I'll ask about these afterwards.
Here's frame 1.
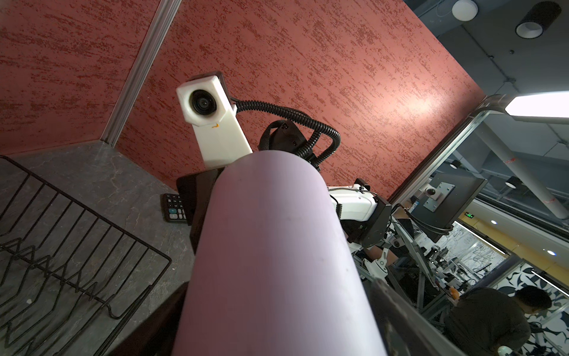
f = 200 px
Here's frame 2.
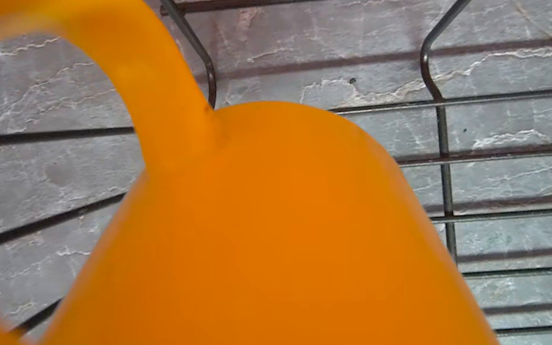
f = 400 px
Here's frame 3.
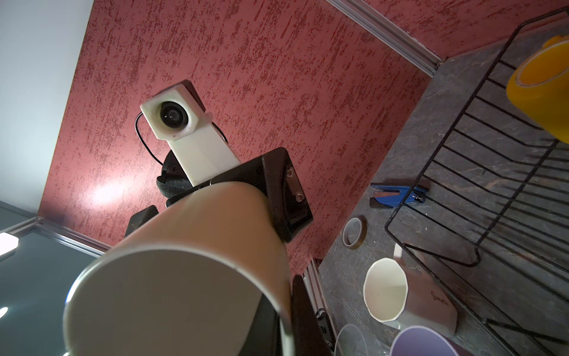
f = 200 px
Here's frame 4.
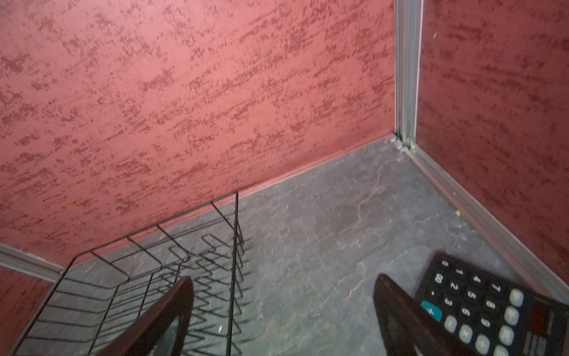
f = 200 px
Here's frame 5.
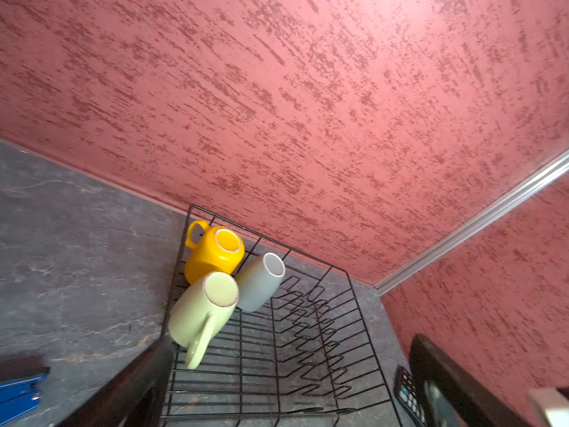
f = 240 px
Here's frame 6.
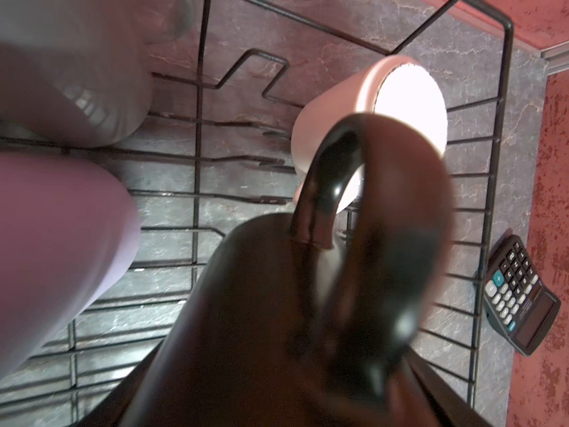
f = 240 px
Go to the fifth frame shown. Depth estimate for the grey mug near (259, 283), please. 45.3 centimeters
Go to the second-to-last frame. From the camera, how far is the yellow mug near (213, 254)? 41.2 centimeters
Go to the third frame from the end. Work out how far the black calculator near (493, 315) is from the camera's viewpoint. 22.9 centimeters
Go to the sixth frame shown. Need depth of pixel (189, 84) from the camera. 19.0 centimeters
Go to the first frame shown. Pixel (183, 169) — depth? 78.9 centimeters
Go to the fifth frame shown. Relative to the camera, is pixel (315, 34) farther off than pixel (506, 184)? no
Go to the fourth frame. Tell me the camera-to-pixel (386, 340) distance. 8.1 centimeters
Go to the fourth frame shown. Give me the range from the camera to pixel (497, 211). 33.5 centimeters
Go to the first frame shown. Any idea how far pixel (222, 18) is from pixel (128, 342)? 79.7 centimeters
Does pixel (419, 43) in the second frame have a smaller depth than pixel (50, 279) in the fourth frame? yes
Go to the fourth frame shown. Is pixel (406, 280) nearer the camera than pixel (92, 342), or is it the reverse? pixel (406, 280)
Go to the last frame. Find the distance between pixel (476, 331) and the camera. 19.1 centimeters
